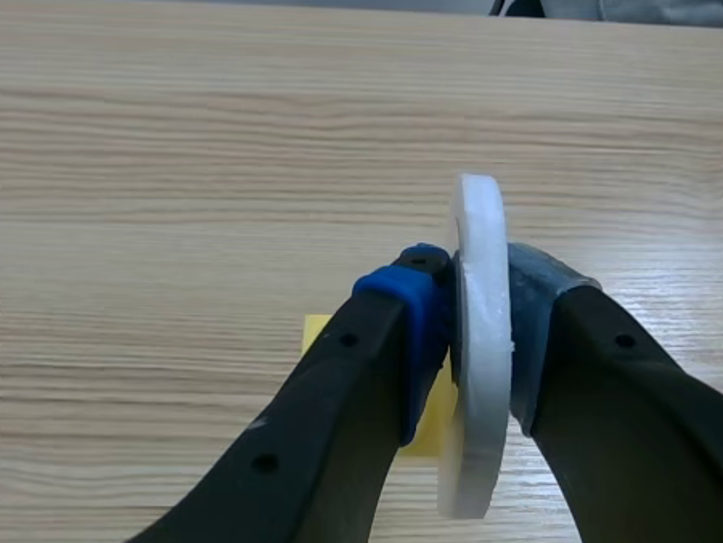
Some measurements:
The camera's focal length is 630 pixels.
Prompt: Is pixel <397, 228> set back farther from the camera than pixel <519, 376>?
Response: Yes

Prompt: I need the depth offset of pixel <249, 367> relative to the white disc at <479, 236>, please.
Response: Relative to the white disc at <479, 236>, pixel <249, 367> is further back by 12.0 cm.

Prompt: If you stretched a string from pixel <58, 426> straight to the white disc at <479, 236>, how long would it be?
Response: The distance of pixel <58, 426> from the white disc at <479, 236> is about 17.1 cm.

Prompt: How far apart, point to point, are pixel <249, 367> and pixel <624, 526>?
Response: Between pixel <249, 367> and pixel <624, 526>, the distance is 16.1 cm.

